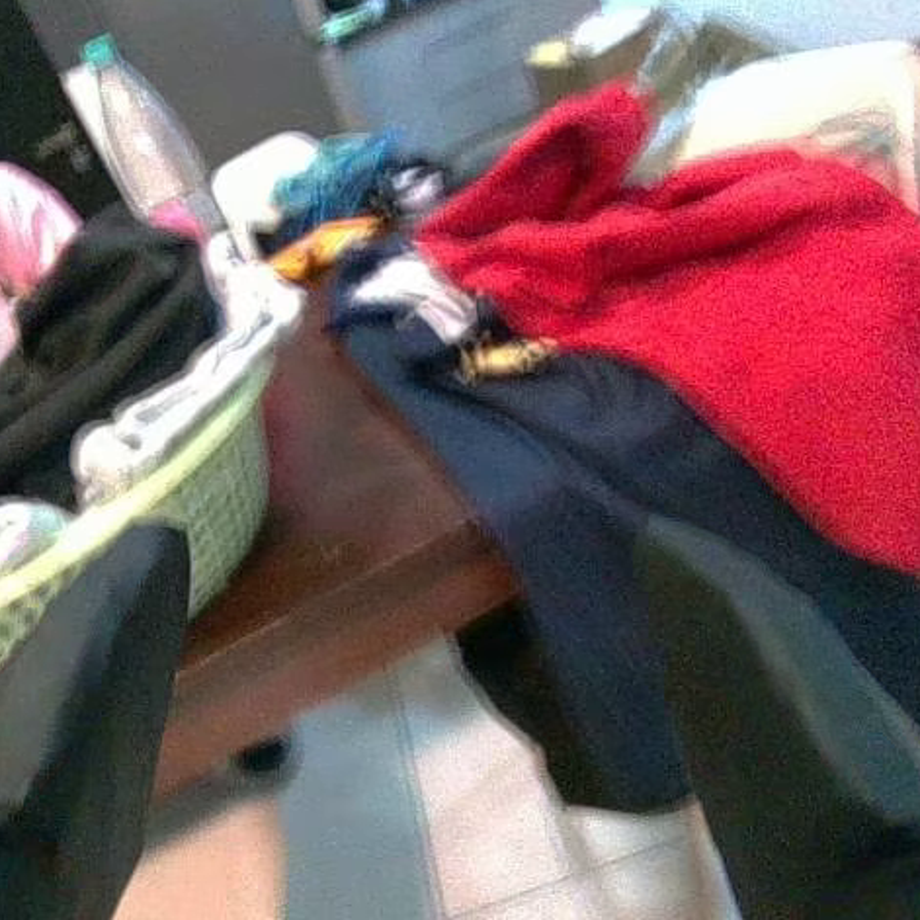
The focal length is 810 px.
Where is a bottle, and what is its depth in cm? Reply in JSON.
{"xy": [159, 168], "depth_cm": 78.6}
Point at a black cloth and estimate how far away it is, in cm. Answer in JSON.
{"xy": [120, 315], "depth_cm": 40.4}
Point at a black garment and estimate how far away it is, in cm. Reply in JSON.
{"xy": [831, 803], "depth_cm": 6.5}
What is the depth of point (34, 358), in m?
0.420
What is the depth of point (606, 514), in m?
0.363
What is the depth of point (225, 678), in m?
0.375
